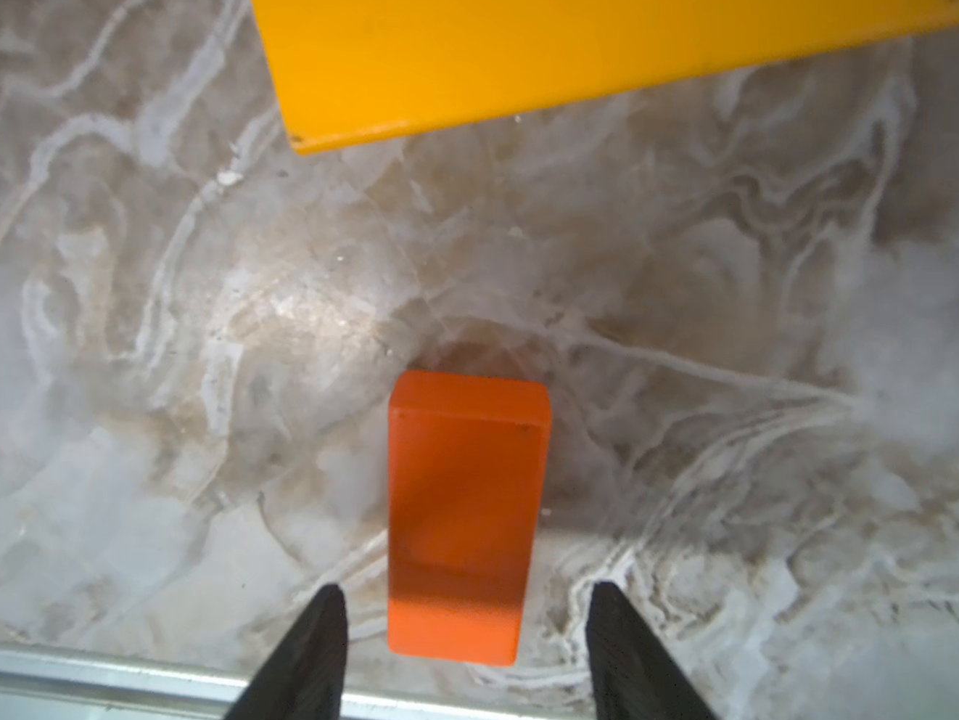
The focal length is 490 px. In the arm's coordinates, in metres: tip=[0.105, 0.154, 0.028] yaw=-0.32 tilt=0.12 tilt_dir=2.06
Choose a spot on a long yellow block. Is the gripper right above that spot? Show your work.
Long yellow block: at (597, 13)
Where the gripper would land: (474, 587)
Error right in the picture ≈ 0.015 m
Error up in the picture ≈ 0.094 m
Picture right, in the arm's axes = (cos(yaw), sin(yaw)) = (cos(-0.32), sin(-0.32)) = (0.949, -0.315)
Picture up, in the arm's axes = (-sin(yaw), cos(yaw)) = (0.315, 0.949)
Move = error right · picture right + error up · picture up = 0.015 · (0.949, -0.315) + 0.094 · (0.315, 0.949) = (0.044, 0.084) m
Target = tip + move = (0.105, 0.154) + (0.044, 0.084) = (0.149, 0.238) m
Length of the move = √(0.044² + 0.084²) = 0.095 m
Lined up (within 0.02 m)? 0.095 ≥ 0.02, so no
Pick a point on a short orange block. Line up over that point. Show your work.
Short orange block: at (466, 509)
Where the gripper would land: (474, 587)
Error right in the picture ≈ -0.002 m
Error up in the picture ≈ 0.018 m
Picture right, in the arm's axes = (cos(yaw), sin(yaw)) = (cos(-0.32), sin(-0.32)) = (0.949, -0.315)
Picture up, in the arm's axes = (-sin(yaw), cos(yaw)) = (0.315, 0.949)
Move = error right · picture right + error up · picture up = -0.002 · (0.949, -0.315) + 0.018 · (0.315, 0.949) = (0.004, 0.018) m
Target = tip + move = (0.105, 0.154) + (0.004, 0.018) = (0.109, 0.172) m
Length of the move = √(0.004² + 0.018²) = 0.018 m
Lined up before moving (within 0.02 m)? 0.018 < 0.02, so yes
